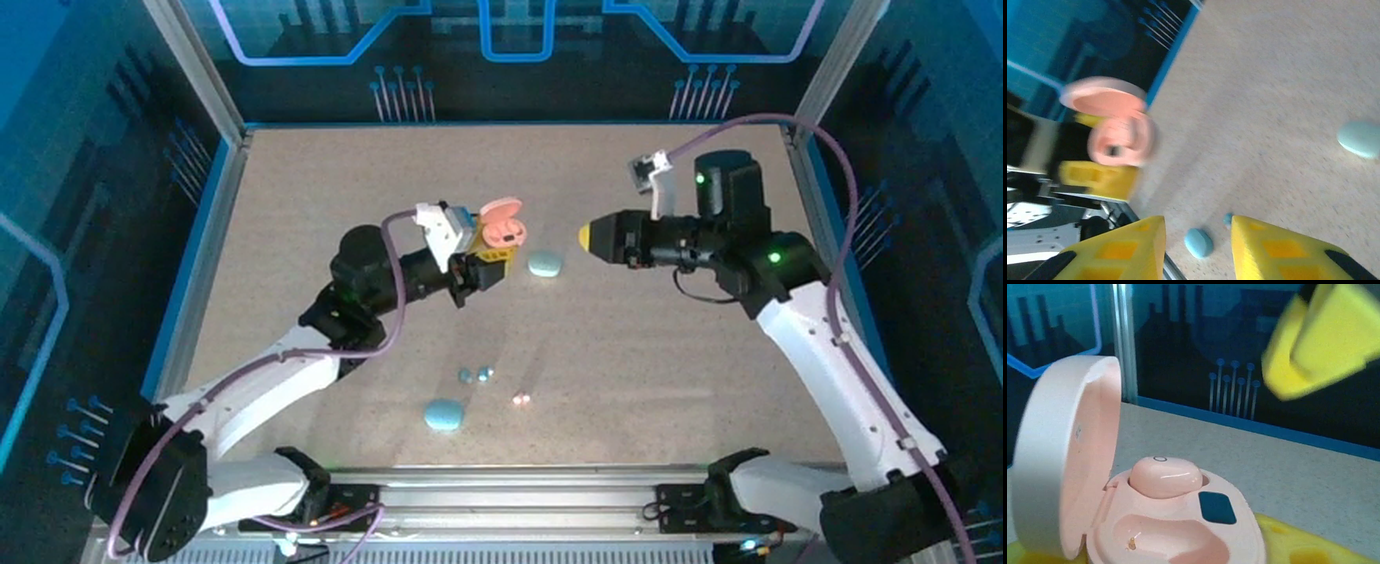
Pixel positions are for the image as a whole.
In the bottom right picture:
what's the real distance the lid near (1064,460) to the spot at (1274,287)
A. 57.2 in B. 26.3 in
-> B
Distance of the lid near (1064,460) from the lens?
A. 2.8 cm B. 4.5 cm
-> B
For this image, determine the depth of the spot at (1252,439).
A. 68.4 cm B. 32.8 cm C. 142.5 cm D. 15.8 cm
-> A
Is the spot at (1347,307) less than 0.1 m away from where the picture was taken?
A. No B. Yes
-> A
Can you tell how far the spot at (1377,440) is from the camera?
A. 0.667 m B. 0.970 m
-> A
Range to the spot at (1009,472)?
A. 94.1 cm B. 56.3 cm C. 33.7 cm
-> B
